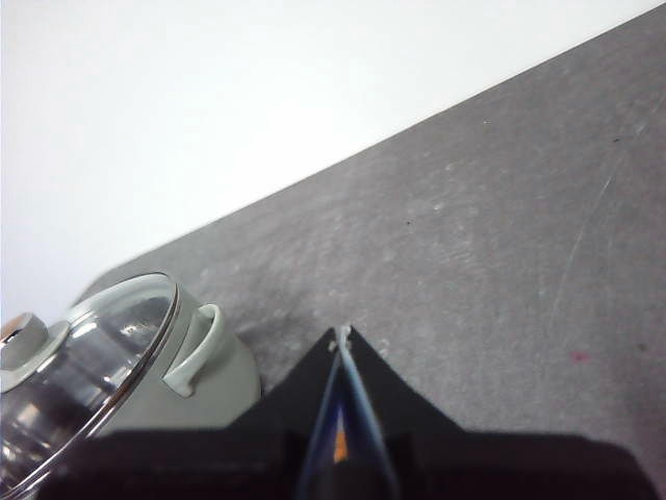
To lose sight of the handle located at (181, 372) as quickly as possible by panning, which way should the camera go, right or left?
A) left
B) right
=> B)
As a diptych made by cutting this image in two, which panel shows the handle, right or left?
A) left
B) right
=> A)
